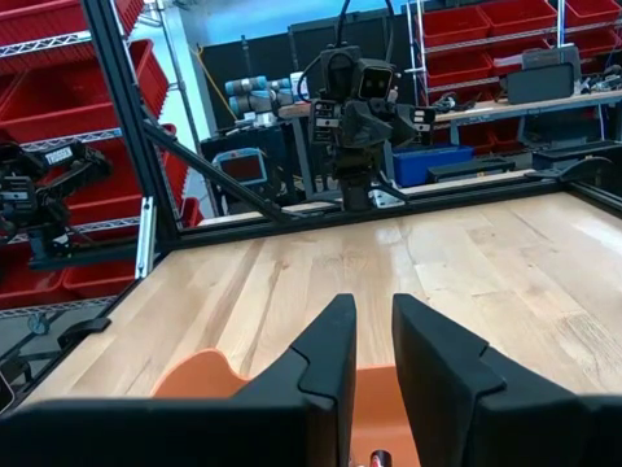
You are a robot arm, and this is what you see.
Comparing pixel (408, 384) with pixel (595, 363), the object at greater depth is pixel (595, 363).
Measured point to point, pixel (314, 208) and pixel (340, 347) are 761 mm apart.
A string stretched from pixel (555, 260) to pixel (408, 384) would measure 487 mm.
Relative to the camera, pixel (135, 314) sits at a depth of 568 mm.
